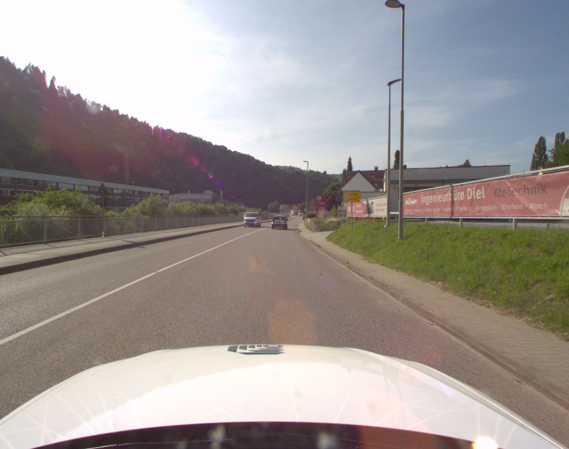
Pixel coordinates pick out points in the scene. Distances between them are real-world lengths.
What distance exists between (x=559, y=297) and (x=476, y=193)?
5.16 m

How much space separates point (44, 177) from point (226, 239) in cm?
7514

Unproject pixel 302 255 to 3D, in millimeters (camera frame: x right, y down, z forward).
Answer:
(591, 1155, 12989)

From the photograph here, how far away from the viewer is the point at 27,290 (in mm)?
6083

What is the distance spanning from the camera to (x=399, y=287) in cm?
696

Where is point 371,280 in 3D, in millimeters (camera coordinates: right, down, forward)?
(1935, 1262, 8090)

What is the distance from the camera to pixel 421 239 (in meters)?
10.6

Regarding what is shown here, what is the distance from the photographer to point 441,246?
29.8 ft

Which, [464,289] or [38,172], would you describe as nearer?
[464,289]

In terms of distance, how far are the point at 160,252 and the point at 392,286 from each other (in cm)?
899

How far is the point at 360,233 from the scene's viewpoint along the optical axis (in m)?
16.5

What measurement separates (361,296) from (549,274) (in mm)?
2738

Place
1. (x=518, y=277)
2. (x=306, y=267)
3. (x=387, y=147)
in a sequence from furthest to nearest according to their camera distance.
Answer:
(x=387, y=147)
(x=306, y=267)
(x=518, y=277)

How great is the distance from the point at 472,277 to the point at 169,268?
6912mm

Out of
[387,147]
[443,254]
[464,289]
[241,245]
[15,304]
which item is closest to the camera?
[15,304]

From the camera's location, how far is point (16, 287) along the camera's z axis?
6283 millimetres

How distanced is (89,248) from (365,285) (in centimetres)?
1021

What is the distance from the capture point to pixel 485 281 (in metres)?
6.34

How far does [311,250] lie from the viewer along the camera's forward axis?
1534cm

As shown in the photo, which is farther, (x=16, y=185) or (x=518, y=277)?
(x=16, y=185)

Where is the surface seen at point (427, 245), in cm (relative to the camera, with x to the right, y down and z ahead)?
(376, 54, 956)

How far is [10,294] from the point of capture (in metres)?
5.71

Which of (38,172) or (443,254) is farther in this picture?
(38,172)
